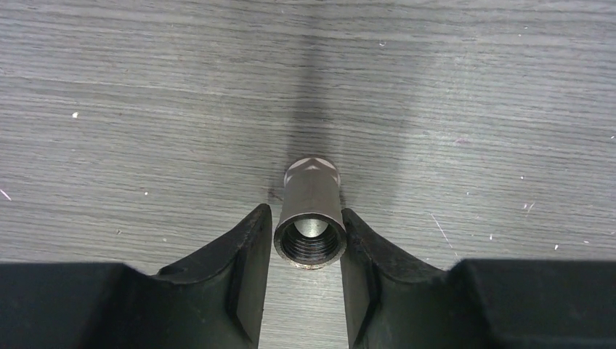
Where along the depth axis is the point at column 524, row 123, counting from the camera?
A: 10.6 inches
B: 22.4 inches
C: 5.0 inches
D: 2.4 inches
C
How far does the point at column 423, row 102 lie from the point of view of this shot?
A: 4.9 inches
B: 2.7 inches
A
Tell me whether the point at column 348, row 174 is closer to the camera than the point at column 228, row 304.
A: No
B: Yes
A
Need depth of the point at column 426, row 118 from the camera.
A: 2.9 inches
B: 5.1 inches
B
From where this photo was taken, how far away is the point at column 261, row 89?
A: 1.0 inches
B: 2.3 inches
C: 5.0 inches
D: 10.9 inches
C
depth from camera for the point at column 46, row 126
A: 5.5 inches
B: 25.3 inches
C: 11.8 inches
A
